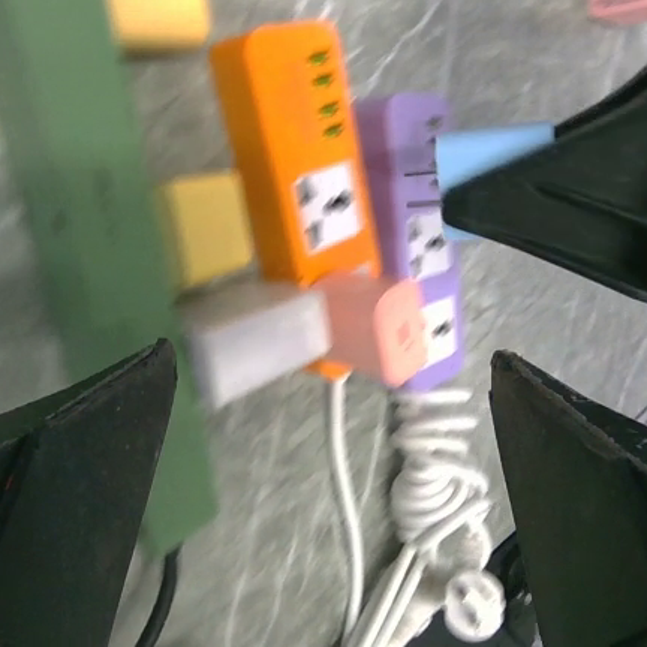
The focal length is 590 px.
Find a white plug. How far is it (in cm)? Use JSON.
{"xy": [474, 608], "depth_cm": 33.2}
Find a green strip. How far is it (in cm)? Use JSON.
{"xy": [62, 96], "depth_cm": 16.9}
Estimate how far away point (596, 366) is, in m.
0.57
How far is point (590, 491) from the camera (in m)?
0.08
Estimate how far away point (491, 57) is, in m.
0.39
